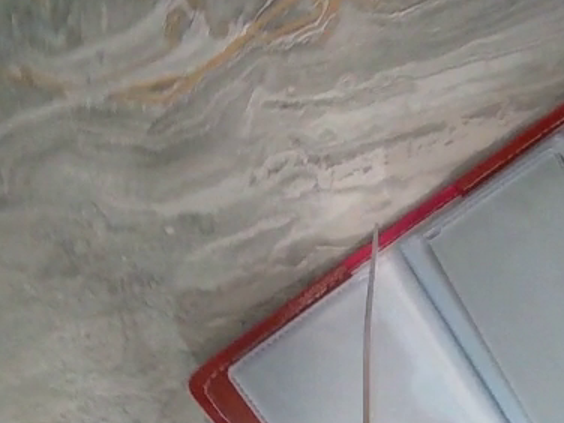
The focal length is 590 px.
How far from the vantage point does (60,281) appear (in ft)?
0.558

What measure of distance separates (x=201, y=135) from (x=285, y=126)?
24mm

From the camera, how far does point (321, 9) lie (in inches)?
6.85

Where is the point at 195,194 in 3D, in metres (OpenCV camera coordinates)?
(-0.024, -0.005, 0.173)

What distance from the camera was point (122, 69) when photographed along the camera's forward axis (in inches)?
6.64

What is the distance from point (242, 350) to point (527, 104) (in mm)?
119

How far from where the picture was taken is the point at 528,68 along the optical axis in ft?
0.601

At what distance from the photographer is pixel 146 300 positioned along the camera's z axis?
17.3 cm

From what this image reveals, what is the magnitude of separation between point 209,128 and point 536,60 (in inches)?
4.14

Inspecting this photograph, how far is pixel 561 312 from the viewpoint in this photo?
18.1cm

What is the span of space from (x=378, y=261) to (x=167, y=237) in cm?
6.3

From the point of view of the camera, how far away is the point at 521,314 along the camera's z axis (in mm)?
179

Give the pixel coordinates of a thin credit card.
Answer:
[366,378]

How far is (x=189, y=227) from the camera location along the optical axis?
174 millimetres

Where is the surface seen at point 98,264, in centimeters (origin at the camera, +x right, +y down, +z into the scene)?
(-5.1, 1.5, 17.1)
